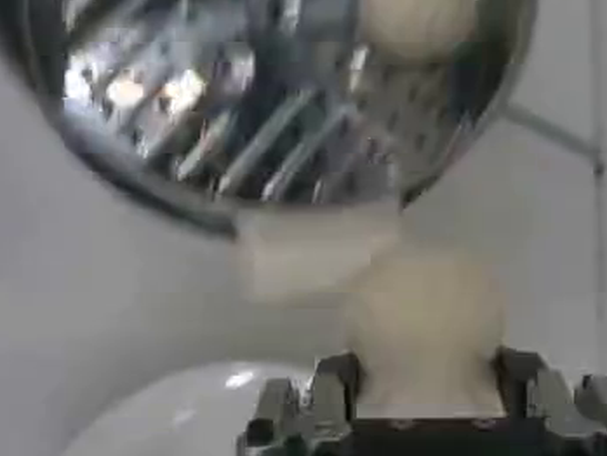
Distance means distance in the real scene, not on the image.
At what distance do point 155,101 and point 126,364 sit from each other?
0.715ft

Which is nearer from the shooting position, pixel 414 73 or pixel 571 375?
pixel 414 73

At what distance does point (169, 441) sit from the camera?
0.445 metres

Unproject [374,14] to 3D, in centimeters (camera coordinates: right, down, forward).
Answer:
(4.7, -13.7, 36.2)

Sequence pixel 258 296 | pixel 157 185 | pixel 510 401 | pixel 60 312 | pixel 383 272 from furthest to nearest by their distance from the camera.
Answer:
pixel 60 312
pixel 157 185
pixel 258 296
pixel 383 272
pixel 510 401

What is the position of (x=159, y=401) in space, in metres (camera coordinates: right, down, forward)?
(-0.104, 0.128, 0.441)

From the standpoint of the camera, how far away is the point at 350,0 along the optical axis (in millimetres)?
378

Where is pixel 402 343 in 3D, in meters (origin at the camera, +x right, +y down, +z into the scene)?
(0.033, 0.039, 0.186)

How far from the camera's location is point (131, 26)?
0.361m

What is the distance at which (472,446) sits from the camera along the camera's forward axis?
0.121 meters

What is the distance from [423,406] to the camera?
17.9 cm

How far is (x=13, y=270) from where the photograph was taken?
0.478m

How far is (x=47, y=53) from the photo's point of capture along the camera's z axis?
0.354m

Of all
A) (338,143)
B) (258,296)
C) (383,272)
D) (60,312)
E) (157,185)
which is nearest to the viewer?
(383,272)

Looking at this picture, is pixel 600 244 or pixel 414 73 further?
pixel 600 244

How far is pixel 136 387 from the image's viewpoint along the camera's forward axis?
0.463 meters

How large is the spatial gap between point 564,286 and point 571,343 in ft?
0.175

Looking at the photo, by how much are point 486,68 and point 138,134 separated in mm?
209

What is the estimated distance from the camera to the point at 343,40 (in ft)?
1.222

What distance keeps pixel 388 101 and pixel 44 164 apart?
293 mm

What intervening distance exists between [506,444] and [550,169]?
462 mm

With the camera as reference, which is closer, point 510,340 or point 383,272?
point 383,272

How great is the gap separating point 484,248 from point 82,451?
0.357 metres
